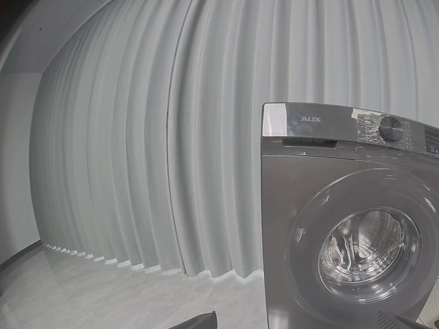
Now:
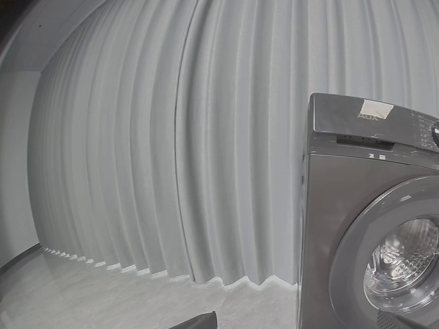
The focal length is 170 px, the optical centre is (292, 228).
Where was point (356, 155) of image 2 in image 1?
[302, 154]
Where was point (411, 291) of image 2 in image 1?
[375, 283]
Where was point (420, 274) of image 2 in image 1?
[387, 268]
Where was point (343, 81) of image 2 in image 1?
[322, 84]
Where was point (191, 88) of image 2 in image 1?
[181, 94]
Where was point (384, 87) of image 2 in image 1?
[363, 88]
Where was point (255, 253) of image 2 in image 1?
[240, 247]
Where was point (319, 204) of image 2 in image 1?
[271, 199]
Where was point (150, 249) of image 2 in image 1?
[145, 244]
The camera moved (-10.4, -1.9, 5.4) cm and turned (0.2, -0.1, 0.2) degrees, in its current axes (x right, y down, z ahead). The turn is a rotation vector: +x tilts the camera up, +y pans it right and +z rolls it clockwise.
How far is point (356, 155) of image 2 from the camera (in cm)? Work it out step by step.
Same point in image 1: (302, 154)
Lens distortion: too large to triangulate
Depth ≈ 30.3 cm
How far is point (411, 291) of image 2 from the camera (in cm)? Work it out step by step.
Same point in image 1: (375, 283)
Lens distortion: too large to triangulate
Depth ≈ 46.7 cm
